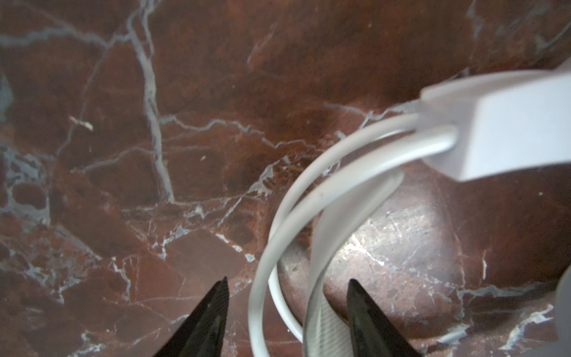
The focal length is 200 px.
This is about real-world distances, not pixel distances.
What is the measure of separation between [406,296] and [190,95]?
168 millimetres

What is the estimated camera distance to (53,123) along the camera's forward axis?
104 millimetres

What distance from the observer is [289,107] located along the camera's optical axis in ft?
0.32

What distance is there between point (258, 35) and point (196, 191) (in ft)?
0.26

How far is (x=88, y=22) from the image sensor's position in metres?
0.09

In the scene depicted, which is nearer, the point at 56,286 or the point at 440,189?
the point at 440,189

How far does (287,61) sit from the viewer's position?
0.301ft

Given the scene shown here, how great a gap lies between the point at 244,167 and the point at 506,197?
0.14 m

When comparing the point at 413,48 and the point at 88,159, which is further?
the point at 88,159

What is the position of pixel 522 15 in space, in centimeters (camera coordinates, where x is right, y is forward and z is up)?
(9.9, 8.3, 6.3)

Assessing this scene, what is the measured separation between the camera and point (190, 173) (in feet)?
0.36

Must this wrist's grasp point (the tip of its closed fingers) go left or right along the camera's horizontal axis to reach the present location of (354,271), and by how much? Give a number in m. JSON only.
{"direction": "right", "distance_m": 0.044}

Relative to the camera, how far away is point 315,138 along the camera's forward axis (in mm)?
102

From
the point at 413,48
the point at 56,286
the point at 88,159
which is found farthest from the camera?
the point at 56,286

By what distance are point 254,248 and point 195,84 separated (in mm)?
90

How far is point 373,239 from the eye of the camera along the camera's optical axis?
0.12 m

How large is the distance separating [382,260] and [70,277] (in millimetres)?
205

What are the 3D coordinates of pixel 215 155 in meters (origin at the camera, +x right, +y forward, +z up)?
(-0.037, 0.106, 0.011)

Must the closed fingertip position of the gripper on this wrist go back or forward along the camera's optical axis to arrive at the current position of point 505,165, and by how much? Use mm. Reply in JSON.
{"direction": "back", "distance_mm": 43}

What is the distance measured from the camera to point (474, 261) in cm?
11.9

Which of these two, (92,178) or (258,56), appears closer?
(258,56)

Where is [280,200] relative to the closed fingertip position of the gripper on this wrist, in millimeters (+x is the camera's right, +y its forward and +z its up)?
(-2, 18, 39)

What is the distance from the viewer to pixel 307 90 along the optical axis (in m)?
0.10

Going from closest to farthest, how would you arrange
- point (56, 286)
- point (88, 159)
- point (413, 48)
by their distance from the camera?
point (413, 48), point (88, 159), point (56, 286)

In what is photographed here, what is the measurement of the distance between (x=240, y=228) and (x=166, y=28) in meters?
0.10

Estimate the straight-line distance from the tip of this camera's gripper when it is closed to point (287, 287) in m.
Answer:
0.04

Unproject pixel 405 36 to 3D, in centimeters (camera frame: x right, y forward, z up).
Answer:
(5.3, 8.7, 5.7)
